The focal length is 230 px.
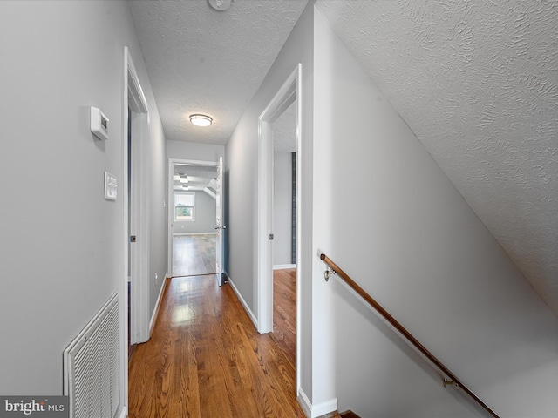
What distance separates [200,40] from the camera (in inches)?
69.0

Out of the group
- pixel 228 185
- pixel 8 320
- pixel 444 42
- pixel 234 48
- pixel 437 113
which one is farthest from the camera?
pixel 228 185

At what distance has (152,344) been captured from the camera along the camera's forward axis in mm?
2096

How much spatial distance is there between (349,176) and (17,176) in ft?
4.55

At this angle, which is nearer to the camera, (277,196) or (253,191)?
(253,191)

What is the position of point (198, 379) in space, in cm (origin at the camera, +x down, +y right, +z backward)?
(122, -58, -167)

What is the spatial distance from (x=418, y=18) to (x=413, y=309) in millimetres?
1735

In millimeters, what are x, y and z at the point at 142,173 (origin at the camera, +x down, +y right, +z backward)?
(-315, -1216, -2082)

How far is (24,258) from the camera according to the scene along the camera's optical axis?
0.56 m

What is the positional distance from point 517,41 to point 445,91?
12.9 inches

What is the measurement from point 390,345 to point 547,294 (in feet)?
5.00

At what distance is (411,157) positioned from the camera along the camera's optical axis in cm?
162

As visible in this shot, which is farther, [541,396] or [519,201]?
[541,396]

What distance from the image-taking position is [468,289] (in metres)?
1.82

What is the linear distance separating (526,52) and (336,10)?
35.8 inches

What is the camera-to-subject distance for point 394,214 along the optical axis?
5.16 ft

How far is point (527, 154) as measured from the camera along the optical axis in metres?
1.22

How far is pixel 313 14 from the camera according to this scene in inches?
54.0

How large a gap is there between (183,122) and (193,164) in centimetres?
105

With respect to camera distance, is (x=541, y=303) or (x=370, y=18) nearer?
(x=370, y=18)

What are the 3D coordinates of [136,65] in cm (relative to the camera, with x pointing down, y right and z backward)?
(-103, -103, -168)

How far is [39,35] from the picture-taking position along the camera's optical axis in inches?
23.9

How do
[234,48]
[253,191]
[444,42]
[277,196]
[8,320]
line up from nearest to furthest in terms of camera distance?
1. [8,320]
2. [444,42]
3. [234,48]
4. [253,191]
5. [277,196]
